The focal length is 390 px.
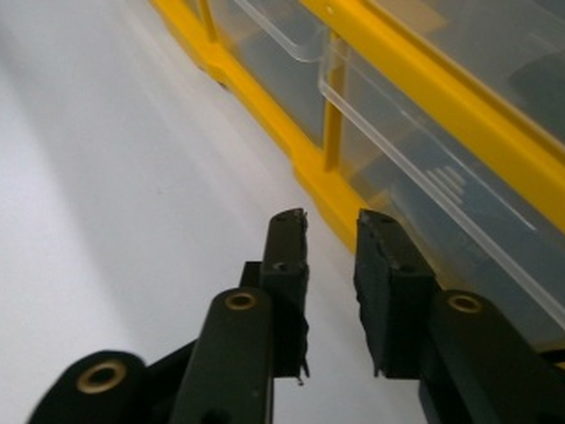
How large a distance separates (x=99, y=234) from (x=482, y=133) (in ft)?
0.65

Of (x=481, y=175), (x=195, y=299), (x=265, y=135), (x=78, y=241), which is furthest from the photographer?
(x=265, y=135)

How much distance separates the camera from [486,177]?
10.6cm

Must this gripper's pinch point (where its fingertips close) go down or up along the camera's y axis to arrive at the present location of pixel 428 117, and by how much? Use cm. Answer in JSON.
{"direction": "up", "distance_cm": 3.4}

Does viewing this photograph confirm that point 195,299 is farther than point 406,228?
Yes

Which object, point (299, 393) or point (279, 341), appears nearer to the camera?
point (279, 341)

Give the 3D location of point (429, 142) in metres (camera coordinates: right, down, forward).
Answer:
(0.044, -0.021, 0.113)

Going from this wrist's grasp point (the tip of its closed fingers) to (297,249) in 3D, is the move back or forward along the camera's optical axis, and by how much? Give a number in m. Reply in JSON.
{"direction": "back", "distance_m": 0.028}

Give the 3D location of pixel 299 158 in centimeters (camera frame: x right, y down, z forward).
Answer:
(0.9, -2.9, 20.4)

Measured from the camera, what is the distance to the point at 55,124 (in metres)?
0.26

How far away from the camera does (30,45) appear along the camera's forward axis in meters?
0.30

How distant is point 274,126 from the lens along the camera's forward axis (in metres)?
0.21

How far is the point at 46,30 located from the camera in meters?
0.30

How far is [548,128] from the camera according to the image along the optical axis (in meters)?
0.08

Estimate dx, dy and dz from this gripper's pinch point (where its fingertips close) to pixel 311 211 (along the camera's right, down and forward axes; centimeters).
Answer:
(0.5, -0.7, 10.2)

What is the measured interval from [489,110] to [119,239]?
0.19 meters

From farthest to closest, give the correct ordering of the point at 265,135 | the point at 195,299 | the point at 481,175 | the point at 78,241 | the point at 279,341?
the point at 265,135
the point at 78,241
the point at 195,299
the point at 481,175
the point at 279,341

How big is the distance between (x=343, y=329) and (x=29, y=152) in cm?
22.4

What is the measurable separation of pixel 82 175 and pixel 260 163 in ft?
0.36

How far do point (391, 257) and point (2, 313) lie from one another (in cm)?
21.1

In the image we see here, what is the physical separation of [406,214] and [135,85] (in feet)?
0.68

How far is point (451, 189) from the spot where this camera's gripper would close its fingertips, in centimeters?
4.1

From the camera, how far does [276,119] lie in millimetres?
217

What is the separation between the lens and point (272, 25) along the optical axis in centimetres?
14.1

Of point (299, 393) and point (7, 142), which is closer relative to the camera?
point (299, 393)

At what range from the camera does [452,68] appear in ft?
0.31

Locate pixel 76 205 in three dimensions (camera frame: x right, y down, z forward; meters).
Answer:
(-0.120, -0.004, 0.228)
